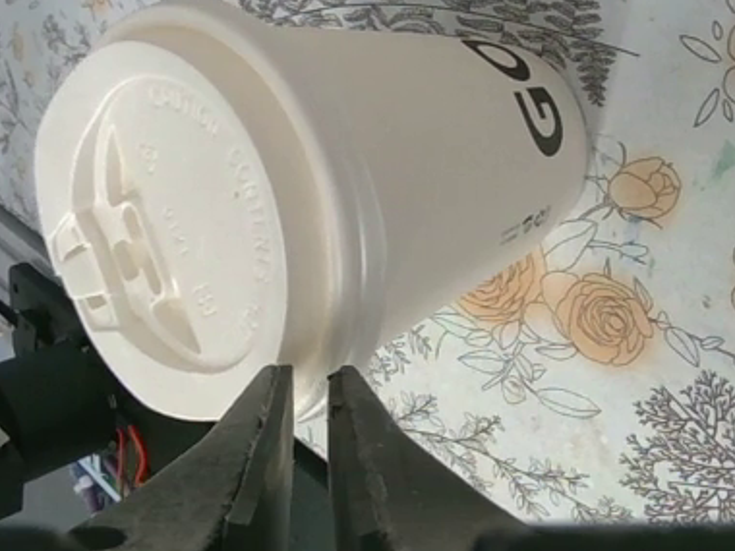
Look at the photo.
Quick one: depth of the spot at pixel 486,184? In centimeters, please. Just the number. 18.5
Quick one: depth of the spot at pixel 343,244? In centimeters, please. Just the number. 14.1
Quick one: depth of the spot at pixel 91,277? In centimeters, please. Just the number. 18.1
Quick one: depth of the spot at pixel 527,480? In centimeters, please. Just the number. 27.5
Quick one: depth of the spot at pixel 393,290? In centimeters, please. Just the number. 16.2
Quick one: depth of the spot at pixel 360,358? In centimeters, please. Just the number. 15.4
